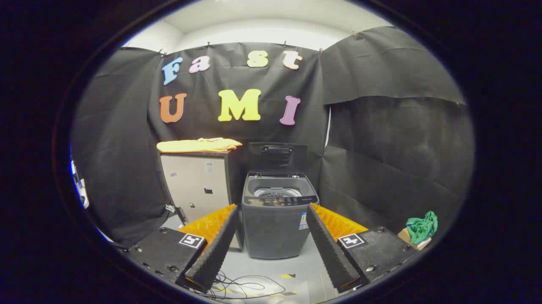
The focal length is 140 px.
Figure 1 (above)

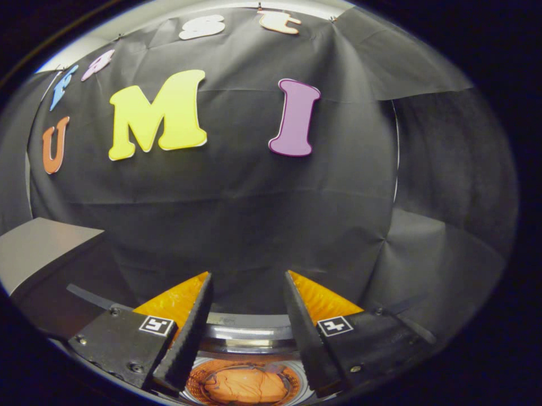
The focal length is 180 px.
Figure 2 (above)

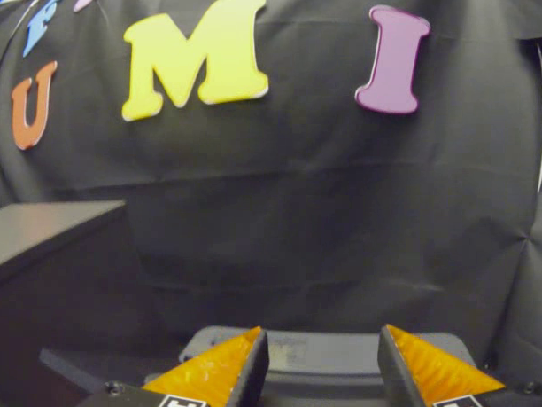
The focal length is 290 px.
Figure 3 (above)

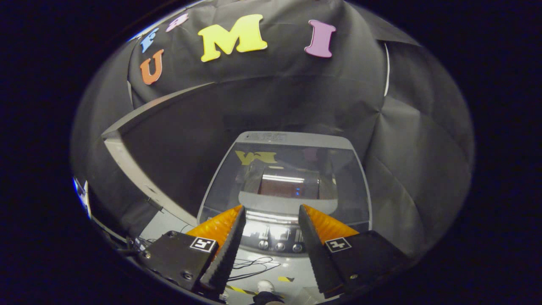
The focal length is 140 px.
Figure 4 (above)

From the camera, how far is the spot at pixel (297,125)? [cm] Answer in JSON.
{"value_cm": 72.6}
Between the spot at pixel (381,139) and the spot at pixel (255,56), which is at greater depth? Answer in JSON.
{"value": "spot at pixel (381,139)"}
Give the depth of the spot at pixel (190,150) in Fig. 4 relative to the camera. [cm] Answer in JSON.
{"value_cm": 27.4}
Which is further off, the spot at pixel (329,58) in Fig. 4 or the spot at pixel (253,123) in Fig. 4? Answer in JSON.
{"value": "spot at pixel (253,123) in Fig. 4"}
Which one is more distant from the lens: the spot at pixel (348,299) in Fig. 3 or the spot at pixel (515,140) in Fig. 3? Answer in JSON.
{"value": "spot at pixel (348,299) in Fig. 3"}
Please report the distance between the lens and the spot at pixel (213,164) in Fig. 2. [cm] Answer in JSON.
{"value_cm": 46.1}
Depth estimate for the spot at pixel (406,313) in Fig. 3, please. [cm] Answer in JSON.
{"value_cm": 59.0}
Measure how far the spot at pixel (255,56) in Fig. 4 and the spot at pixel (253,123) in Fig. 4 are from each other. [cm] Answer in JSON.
{"value_cm": 42.7}
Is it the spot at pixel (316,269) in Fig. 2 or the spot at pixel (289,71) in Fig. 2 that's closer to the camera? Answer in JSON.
{"value": "spot at pixel (289,71) in Fig. 2"}
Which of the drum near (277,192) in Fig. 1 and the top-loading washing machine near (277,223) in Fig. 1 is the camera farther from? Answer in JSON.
{"value": "drum"}
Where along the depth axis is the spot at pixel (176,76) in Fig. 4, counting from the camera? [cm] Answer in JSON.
{"value_cm": 51.6}
